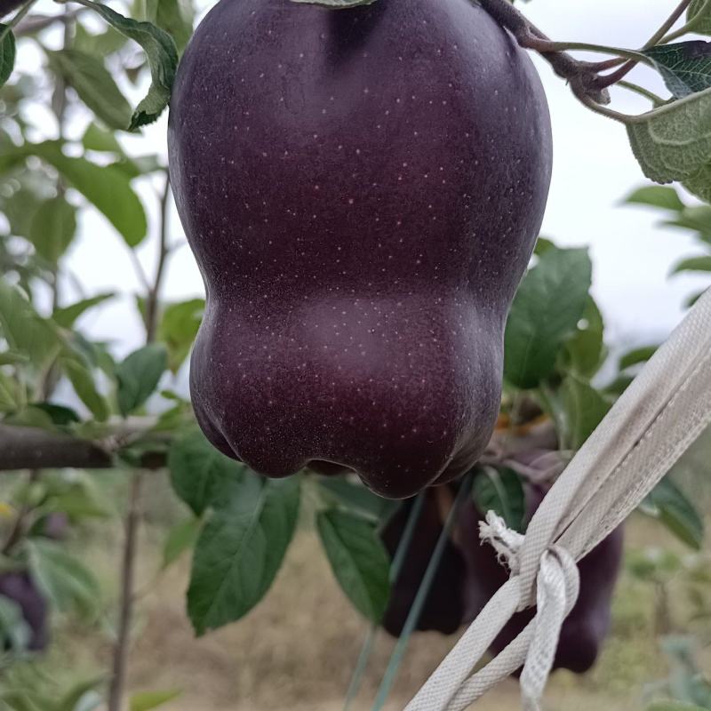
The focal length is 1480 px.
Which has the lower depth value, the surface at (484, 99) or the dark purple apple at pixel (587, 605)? surface at (484, 99)
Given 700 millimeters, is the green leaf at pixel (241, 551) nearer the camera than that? yes
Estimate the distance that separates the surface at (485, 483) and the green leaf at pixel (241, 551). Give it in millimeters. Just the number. 81
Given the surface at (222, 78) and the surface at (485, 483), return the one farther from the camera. surface at (485, 483)
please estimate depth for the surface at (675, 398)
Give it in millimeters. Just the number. 322
